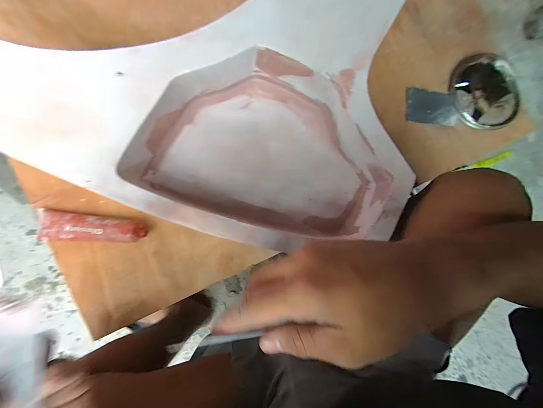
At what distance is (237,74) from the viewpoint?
0.348m

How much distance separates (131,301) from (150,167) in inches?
9.28

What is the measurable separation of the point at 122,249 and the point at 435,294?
0.435m

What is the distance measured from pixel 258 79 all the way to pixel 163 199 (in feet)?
0.794

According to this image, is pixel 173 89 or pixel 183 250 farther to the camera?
pixel 183 250

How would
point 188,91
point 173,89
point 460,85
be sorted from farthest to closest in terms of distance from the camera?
point 460,85
point 188,91
point 173,89

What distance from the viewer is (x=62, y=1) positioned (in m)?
0.400

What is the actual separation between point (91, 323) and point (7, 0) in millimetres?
558

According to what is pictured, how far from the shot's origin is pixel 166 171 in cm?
35.4

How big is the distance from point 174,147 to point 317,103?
23.9 centimetres

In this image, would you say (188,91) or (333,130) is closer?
(188,91)

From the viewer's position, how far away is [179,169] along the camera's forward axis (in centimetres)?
35.8

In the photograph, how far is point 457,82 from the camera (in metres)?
0.474

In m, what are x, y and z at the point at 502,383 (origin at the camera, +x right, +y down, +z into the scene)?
(0.726, 0.565, 0.724)

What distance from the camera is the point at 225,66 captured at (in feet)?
1.020

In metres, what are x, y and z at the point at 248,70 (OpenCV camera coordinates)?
(-0.035, -0.204, 0.351)

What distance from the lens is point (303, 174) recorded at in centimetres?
38.0

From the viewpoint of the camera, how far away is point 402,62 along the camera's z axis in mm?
471

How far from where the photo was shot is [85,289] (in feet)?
1.257

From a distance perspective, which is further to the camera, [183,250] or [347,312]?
[183,250]

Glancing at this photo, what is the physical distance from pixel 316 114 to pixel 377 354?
33.6 centimetres

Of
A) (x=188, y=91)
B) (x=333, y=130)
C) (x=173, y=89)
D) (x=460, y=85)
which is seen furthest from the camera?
(x=460, y=85)

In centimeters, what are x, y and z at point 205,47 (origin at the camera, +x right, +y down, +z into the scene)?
(-8.3, -19.5, 28.6)
